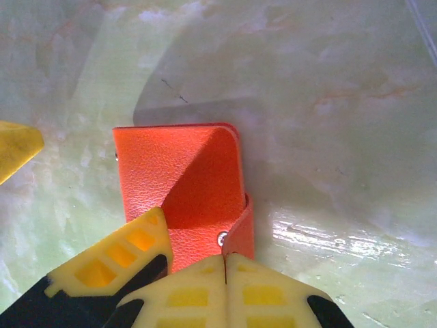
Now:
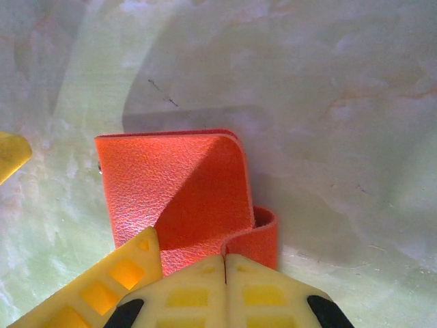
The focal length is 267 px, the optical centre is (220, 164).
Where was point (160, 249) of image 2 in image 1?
[167, 225]
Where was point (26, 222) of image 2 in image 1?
[37, 209]
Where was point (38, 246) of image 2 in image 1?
[48, 232]
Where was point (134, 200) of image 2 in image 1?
[145, 184]
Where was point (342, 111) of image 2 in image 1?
[324, 108]
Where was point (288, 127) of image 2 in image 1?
[281, 121]
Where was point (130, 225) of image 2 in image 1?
[140, 206]
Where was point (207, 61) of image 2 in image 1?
[214, 65]
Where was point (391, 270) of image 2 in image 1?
[363, 239]
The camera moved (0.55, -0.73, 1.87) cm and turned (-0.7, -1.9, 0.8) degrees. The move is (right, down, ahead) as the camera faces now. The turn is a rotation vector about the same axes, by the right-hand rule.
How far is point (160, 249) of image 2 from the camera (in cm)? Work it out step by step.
In image 1: (167, 225)
Lens distortion: small
With the camera's turn undone = (167, 225) rotated by (0.7, 1.9, -0.8) degrees = (177, 222)
Disparity in y = 222 − 249 = -27 px
Pixels from centre = 222 − 164 = 58 px
Depth = (focal length × move down − pixels from centre × move ahead) ÷ disparity = (267 × (-0.73) − 58 × 1.87) ÷ (-27) = (-194.91 − 108.46) ÷ (-27) = -303.37 ÷ (-27) = 11.2 cm
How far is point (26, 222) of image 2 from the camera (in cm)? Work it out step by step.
In image 1: (37, 209)
Lens distortion: small
With the camera's turn undone = (37, 209) rotated by (0.7, 1.9, -0.8) degrees = (51, 207)
Disparity in x = 51 − 26 = 25 px
Pixels from centre = 51 − 220 = -169 px
Depth = (focal length × move right − pixels from centre × move ahead) ÷ disparity = (267 × 0.55 − (-169) × 1.87) ÷ 25 = (146.85 − (-316.03)) ÷ 25 = 462.88 ÷ 25 = 18.5 cm
